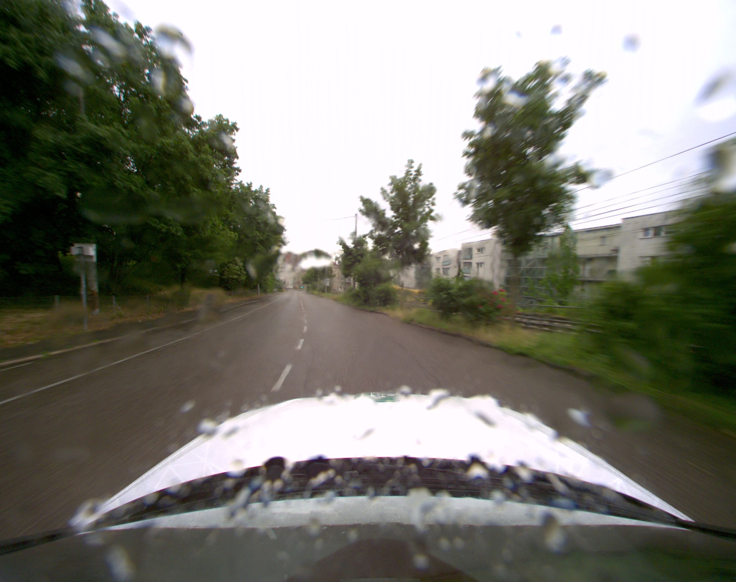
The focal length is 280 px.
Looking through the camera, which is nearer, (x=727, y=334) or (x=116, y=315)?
(x=727, y=334)

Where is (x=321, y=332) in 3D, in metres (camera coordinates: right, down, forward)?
(-1.87, 1.55, 9.98)

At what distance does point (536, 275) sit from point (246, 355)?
4048cm

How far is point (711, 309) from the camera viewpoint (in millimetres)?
3035

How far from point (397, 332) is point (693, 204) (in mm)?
7695

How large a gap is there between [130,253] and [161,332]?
28.7 feet

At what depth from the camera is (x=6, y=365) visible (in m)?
6.13

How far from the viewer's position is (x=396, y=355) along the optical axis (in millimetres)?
6387

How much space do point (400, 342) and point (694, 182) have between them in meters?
6.19

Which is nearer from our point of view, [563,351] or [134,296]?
[563,351]

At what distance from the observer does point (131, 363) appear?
20.6 ft

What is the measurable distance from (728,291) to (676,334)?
2.68 feet

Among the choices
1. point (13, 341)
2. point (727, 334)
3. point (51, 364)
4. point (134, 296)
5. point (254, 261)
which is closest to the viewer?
point (727, 334)

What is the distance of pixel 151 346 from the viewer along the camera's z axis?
27.1 feet

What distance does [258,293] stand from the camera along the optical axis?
47.5 meters

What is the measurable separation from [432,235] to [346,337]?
7.75 m

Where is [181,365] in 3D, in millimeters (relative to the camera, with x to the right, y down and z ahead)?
(-4131, 1623, 5941)

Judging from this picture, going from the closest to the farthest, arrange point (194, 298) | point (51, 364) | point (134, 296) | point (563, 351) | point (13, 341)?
point (563, 351), point (51, 364), point (13, 341), point (134, 296), point (194, 298)

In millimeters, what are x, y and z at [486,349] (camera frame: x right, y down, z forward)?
(2782, 1438, 6741)

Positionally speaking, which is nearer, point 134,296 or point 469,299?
point 469,299

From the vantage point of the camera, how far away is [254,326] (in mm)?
12144

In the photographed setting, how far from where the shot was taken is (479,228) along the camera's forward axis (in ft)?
23.6

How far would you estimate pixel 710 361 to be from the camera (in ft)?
10.6
